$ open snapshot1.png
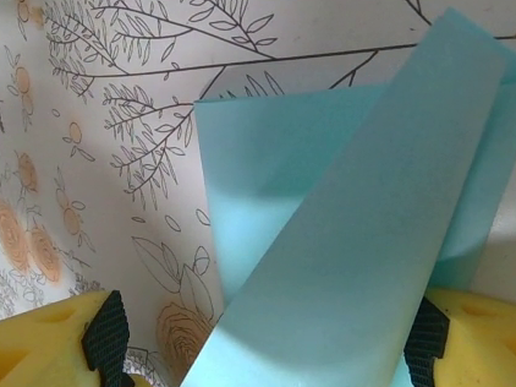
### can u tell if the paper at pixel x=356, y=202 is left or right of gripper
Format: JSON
{"answer": "right"}

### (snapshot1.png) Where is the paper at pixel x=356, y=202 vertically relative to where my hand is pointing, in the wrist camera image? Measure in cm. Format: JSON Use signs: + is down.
{"down_cm": -2.6}

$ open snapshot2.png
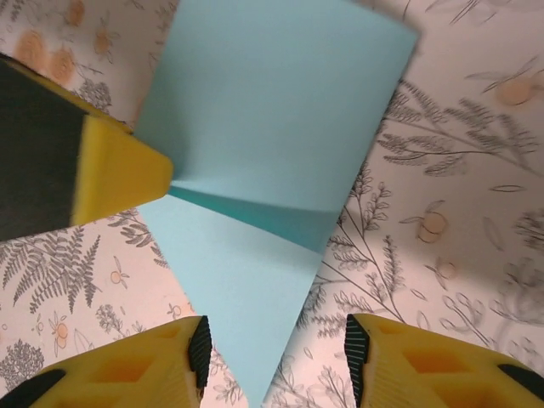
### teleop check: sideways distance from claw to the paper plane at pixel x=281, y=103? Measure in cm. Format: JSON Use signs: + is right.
{"right_cm": 0.3}

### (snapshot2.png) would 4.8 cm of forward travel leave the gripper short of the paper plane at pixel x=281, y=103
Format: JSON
{"answer": true}

